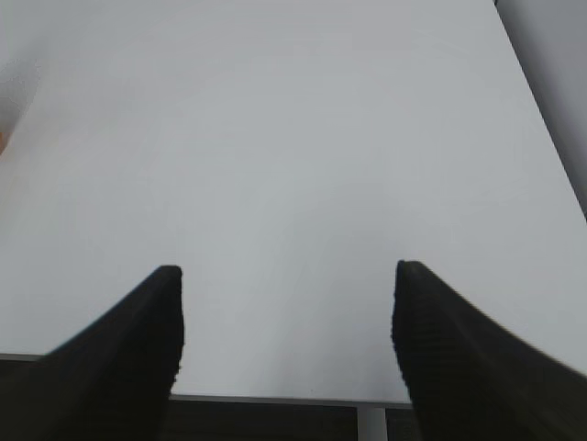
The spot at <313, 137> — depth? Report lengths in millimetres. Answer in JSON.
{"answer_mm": 471}
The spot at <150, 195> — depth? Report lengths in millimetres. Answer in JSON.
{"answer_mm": 421}
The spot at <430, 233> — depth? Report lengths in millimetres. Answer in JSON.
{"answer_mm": 405}
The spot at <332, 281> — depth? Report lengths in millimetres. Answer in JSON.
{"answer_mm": 375}
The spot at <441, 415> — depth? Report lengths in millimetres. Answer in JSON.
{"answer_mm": 90}
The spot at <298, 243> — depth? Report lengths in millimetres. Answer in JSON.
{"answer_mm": 396}
